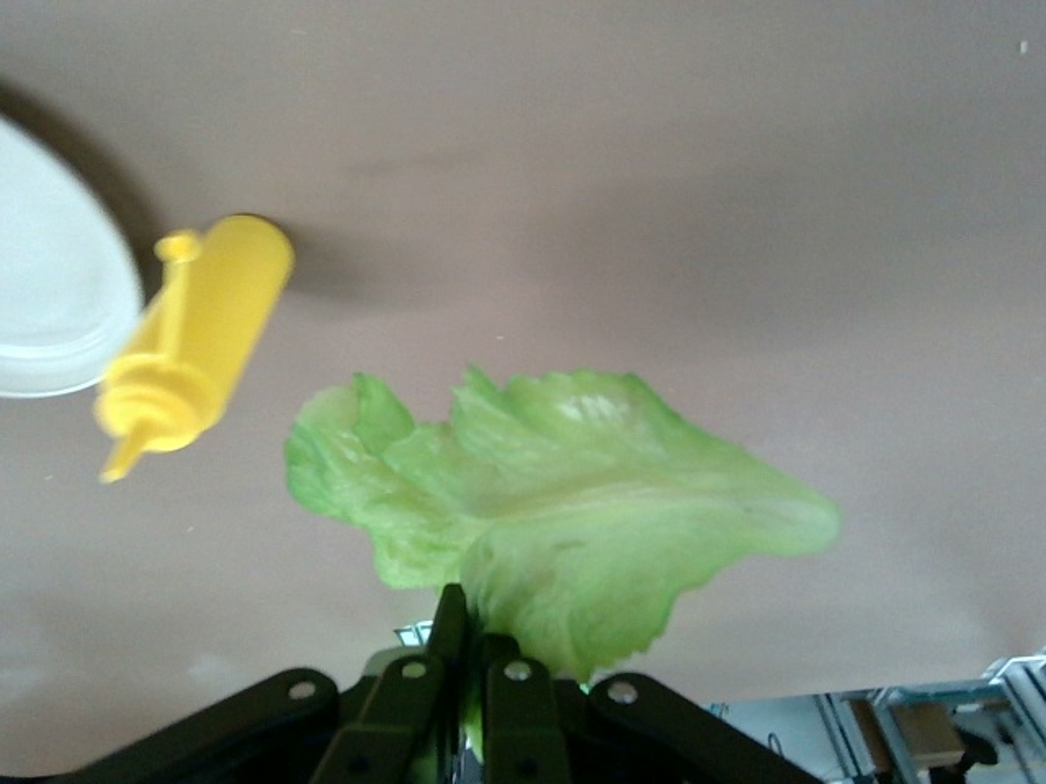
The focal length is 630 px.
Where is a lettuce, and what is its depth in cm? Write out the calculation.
Pixel: (564, 497)
Edge pixels: (487, 629), (620, 374)
Span in the image = sqrt((620 - 487)**2 + (629 - 374)**2) = 288 px
Physical span ~ 6.2 cm
Depth = focal length * physical span / span in the image = 630 * 6.2 / 288 = 13.6 cm
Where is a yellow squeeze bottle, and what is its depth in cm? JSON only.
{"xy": [169, 384], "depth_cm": 25.3}
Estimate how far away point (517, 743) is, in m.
0.091
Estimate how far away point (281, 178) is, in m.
0.332
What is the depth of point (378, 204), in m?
0.343
